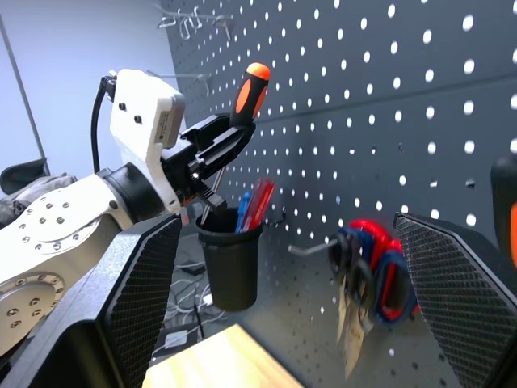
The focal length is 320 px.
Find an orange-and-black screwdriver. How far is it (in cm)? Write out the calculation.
Pixel: (254, 86)
Opposite edges: (240, 125), (261, 64)
Size in the image = √((261 - 240)² + (125 - 64)²) = 65 px
Actual size ≈ 5.3 cm
Depth = focal length · actual size / size in the image = 320 · 5.3 / 65 = 26.1 cm
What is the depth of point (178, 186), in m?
0.247
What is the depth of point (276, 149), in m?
0.366
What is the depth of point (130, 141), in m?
0.208
